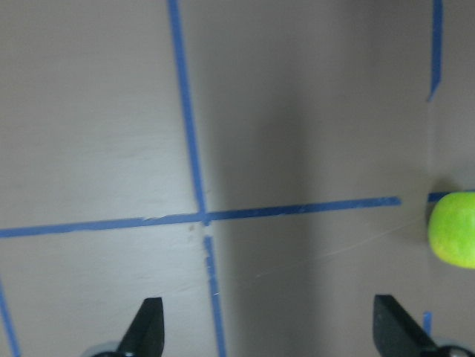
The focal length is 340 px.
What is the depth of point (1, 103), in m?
0.334
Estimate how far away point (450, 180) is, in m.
0.356
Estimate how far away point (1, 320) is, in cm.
39.0
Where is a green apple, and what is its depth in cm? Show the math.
Location: (453, 219)
Edge pixels: (451, 193), (451, 263)
Apparent span = 263 - 193 = 70 px
Physical span ≈ 6.6 cm
Depth = focal length · physical span / apparent span = 340 · 6.6 / 70 = 32.1 cm
